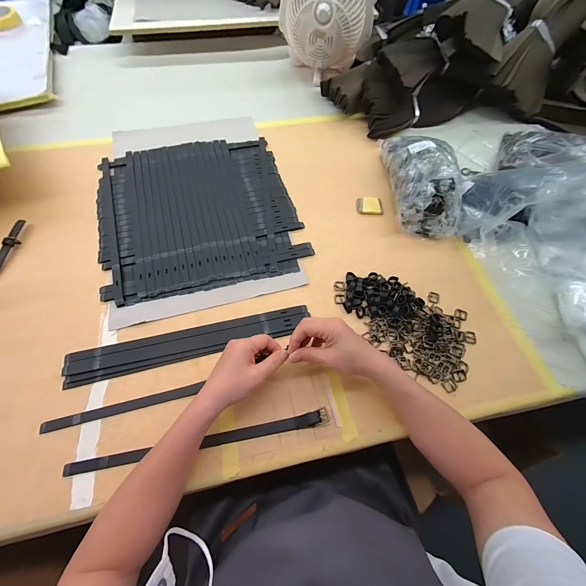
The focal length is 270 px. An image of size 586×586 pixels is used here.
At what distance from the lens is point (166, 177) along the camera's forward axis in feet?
2.046

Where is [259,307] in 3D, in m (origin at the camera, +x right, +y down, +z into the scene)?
(-0.063, 0.026, 0.497)

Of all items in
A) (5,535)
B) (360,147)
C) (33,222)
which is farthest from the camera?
(360,147)

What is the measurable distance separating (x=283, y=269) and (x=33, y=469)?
48.3cm

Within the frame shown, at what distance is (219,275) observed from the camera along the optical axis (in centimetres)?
51.5

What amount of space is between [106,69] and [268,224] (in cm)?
77.6

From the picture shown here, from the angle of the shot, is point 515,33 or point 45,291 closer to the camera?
point 45,291

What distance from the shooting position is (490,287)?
20.68 inches

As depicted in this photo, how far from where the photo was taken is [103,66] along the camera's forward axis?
0.819 metres

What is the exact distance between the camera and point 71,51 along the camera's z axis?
0.847 meters

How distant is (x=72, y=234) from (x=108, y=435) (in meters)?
0.403

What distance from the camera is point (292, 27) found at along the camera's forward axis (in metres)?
0.742

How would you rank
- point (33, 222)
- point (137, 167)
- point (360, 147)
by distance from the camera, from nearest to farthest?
point (33, 222)
point (137, 167)
point (360, 147)

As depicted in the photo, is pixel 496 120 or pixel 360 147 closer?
pixel 360 147

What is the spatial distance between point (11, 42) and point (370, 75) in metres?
1.216

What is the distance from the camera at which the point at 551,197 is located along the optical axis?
0.526 meters

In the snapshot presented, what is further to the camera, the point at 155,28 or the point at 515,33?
the point at 155,28

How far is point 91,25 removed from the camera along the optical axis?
3.017 feet

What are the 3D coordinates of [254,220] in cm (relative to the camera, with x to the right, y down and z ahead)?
(-8.3, -15.7, 58.0)

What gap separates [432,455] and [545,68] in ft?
3.391

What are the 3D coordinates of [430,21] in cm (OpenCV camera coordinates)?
(35.5, -70.3, 69.3)

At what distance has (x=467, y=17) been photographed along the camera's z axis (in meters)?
0.661

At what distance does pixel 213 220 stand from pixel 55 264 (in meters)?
0.312
